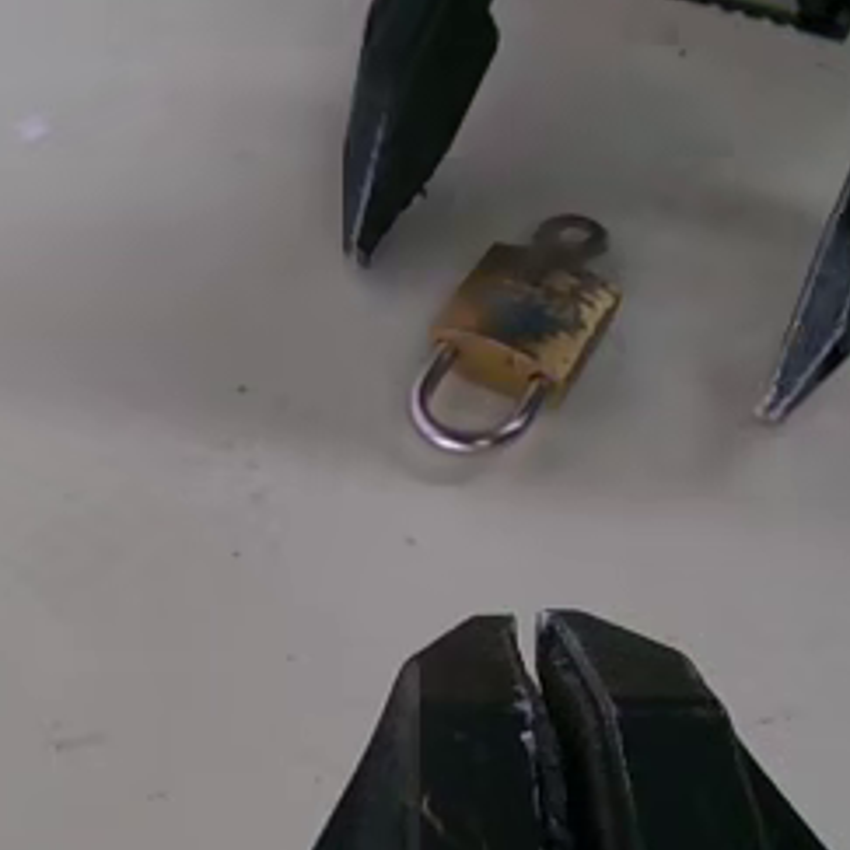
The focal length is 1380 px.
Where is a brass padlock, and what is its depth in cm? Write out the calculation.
Location: (526, 320)
Opposite edges: (459, 292), (571, 376)
Size in pixels = sqrt((571 - 459)^2 + (376 - 292)^2) = 140 px
Real size: about 2.4 cm
Depth = focal length * real size / size in pixels = 1380 * 2.4 / 140 = 23.7 cm
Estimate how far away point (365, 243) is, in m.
0.230
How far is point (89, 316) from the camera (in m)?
0.225
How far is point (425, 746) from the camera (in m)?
0.076
